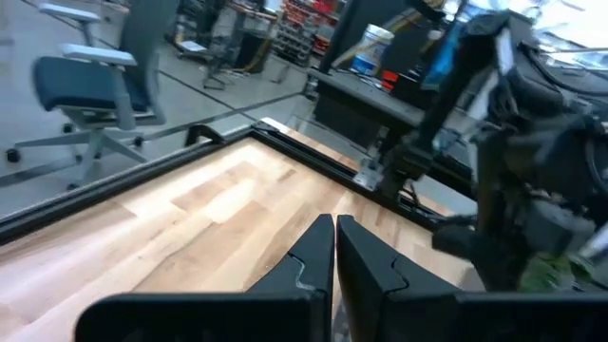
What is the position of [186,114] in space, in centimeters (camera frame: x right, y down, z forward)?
(-103.2, -51.2, 263.9)

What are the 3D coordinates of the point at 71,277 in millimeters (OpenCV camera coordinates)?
(-243, 107, 315)

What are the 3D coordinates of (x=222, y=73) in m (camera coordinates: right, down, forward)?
(-1.069, -1.277, 3.908)

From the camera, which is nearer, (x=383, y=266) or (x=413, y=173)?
(x=383, y=266)

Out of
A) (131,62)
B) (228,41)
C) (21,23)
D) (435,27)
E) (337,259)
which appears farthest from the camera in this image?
(228,41)

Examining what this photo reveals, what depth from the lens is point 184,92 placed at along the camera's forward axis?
3.008 metres

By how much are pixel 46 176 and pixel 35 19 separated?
2.804 meters

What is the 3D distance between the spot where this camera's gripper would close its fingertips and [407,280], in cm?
4.9

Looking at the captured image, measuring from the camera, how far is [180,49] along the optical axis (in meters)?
3.780

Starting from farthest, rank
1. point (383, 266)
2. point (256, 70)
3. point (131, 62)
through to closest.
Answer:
point (256, 70), point (131, 62), point (383, 266)

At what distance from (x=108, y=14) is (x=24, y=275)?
472.2 centimetres

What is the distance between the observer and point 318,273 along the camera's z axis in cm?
6.5

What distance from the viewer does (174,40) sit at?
3.799m

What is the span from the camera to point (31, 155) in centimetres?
161.0

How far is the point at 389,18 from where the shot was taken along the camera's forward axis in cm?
124.0

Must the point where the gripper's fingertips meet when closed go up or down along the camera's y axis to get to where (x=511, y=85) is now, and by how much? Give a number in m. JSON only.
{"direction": "up", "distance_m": 0.124}

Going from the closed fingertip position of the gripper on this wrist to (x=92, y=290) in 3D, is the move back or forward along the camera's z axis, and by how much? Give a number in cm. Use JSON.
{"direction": "forward", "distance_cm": 20.3}

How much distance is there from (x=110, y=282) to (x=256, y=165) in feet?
1.220

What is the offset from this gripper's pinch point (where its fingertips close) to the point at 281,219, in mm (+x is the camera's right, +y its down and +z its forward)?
(-53, 60, 421)

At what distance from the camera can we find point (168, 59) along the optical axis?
3.655 metres

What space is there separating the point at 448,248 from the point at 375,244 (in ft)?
1.076

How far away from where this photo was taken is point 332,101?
107.8 cm

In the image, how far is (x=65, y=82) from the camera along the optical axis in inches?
53.76

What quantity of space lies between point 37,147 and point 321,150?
1733 millimetres

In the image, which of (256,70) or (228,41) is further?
(256,70)

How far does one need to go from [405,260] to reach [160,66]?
386.9 cm
